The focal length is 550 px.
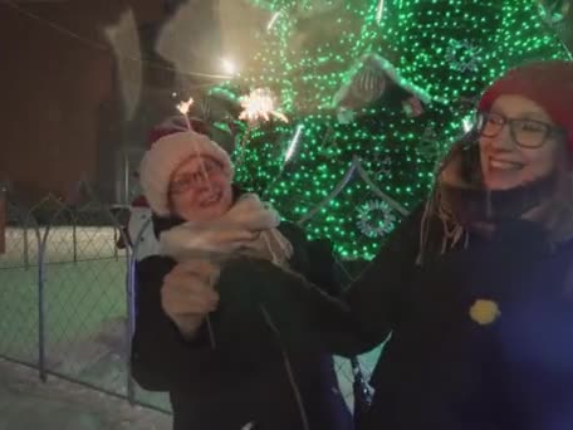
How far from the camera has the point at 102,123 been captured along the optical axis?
2653 centimetres

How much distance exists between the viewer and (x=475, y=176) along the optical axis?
1204mm

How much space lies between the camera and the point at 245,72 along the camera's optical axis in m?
7.50

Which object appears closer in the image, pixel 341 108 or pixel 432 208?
pixel 432 208

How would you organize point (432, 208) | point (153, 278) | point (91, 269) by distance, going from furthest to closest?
point (91, 269) → point (153, 278) → point (432, 208)

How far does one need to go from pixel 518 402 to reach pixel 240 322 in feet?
2.28

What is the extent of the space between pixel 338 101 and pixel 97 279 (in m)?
5.12

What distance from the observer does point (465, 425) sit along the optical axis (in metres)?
1.09

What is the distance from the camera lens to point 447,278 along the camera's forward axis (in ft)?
3.79

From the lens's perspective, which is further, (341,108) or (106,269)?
(106,269)

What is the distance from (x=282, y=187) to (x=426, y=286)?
5427 mm

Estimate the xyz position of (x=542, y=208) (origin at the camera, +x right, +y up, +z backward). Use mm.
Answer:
(504, 14, -1073)

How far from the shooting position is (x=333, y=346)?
1.49 meters

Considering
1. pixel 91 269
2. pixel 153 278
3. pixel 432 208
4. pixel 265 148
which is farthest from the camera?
pixel 91 269

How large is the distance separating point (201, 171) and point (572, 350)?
3.42 feet

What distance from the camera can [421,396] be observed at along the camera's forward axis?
3.75ft

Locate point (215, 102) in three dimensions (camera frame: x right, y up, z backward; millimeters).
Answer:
(-1074, 1703, -8374)

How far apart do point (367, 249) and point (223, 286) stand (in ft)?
16.1

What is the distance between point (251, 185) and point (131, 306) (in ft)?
14.1

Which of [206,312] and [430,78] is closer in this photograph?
[206,312]

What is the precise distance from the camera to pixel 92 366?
438 centimetres

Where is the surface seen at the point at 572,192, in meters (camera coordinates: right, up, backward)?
(0.57, 0.04, -1.09)

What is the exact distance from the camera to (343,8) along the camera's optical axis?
21.1 ft
